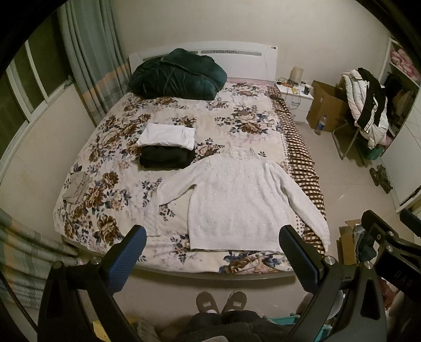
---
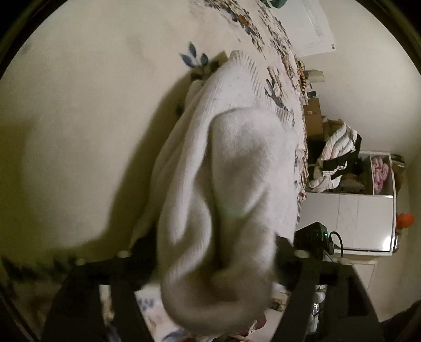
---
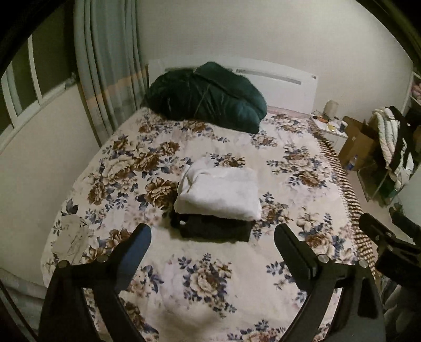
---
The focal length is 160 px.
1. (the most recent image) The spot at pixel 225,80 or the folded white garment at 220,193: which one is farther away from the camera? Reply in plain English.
The spot at pixel 225,80, it's more distant.
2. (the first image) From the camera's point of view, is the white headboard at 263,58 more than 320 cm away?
No.
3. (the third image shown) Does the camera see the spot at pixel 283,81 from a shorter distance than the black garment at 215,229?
No.
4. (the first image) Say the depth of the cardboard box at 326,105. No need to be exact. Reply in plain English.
140 cm from the camera.
